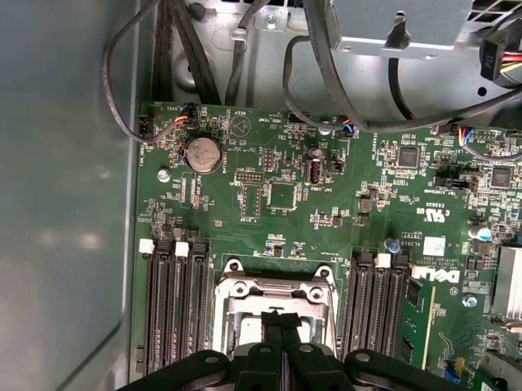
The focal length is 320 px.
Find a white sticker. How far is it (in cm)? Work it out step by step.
Location: (434, 244)
Endpoints: (423, 246), (444, 246)
Apparent size = 444 - 423 = 21 px
Physical size ~ 1.3 cm
Depth = focal length * physical size / apparent size = 320 * 1.3 / 21 = 19.8 cm
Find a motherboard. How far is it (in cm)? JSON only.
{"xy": [381, 236], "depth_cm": 19.8}
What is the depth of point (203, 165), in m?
0.189
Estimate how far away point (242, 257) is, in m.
0.199
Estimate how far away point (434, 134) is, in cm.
19.3
